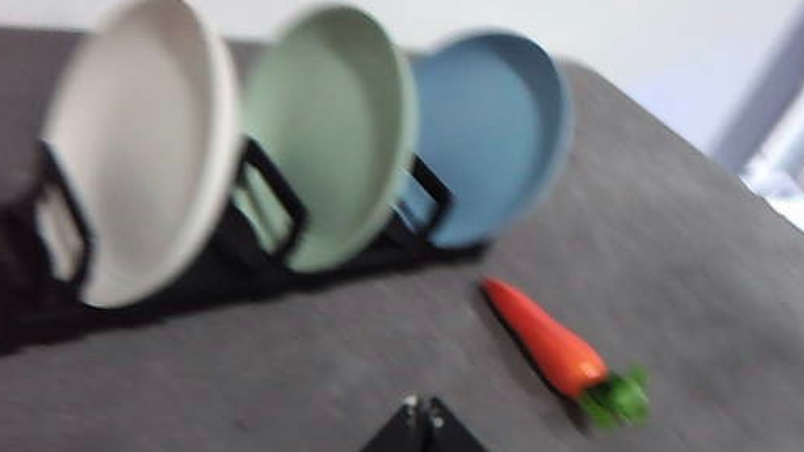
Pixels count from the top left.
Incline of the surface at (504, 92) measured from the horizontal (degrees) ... 65
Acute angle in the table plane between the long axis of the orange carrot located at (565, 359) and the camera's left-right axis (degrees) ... 53
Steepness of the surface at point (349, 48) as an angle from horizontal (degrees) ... 86
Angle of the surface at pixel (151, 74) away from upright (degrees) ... 18
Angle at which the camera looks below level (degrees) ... 33
